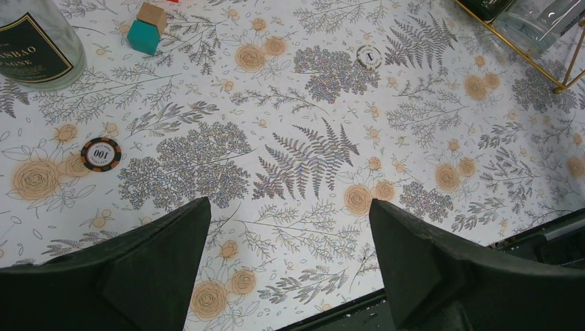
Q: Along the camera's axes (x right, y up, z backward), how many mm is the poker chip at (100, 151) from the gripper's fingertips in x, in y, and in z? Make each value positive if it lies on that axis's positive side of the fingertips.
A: [-212, 38, -176]
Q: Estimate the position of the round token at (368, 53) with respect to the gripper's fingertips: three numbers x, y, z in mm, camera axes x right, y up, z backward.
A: [114, 191, -292]
